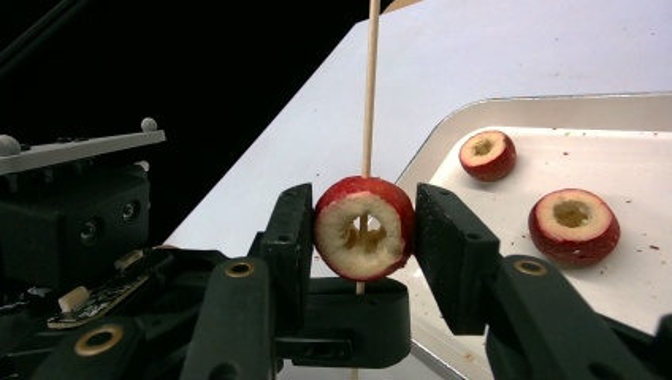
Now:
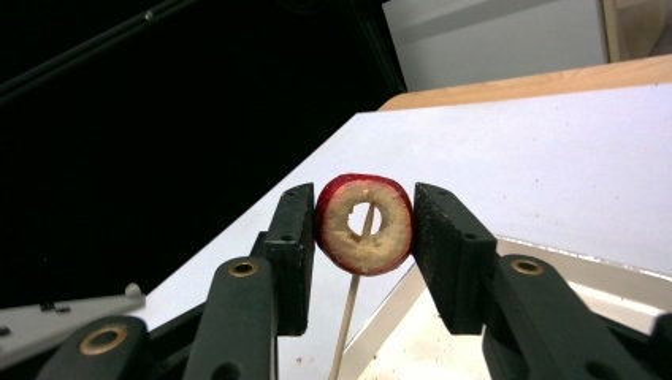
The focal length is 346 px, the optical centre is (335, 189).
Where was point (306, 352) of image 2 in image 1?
hidden
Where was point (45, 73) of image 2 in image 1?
[34, 37]
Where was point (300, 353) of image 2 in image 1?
hidden
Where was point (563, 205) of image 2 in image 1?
[587, 56]
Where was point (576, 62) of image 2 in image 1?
out of view
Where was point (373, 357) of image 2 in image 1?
hidden
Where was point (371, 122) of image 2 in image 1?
[372, 27]
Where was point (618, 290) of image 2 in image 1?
[651, 123]
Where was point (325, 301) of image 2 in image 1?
hidden
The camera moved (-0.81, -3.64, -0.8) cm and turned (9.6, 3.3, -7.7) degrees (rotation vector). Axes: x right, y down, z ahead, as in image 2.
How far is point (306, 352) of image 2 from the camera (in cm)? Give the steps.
Same point in image 1: hidden, so can't triangulate
Depth by eye ≈ 25.5 cm
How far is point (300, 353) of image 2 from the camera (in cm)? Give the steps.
Same point in image 1: hidden, so can't triangulate
Depth by eye ≈ 25.8 cm
